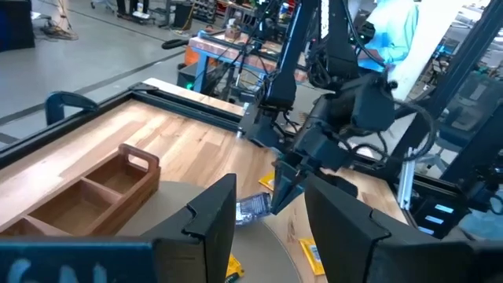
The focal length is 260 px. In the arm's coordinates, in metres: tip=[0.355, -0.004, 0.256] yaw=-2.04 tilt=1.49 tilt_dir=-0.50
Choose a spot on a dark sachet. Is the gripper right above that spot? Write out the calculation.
Dark sachet: at (253, 206)
Going straight down, the gripper lands: below the picture
Offset right in the picture ≈ 0.044 m
Offset up in the picture ≈ 0.235 m
Picture right, in the arm's axes = (cos(yaw), sin(yaw)) = (cos(-2.04), sin(-2.04)) = (-0.452, -0.892)
Picture up, in the arm's axes = (-sin(yaw), cos(yaw)) = (0.892, -0.452)
Move = offset right × picture right + offset up × picture up = 0.044 × (-0.452, -0.892) + 0.235 × (0.892, -0.452) = (0.190, -0.145) m
Goal = tip + move = (0.355, -0.004) + (0.190, -0.145) = (0.545, -0.149) m
Distance to move = √(0.190² + (-0.145)²) = 0.239 m
Lined up (within 0.02 m)? 0.239 ≥ 0.02, so no
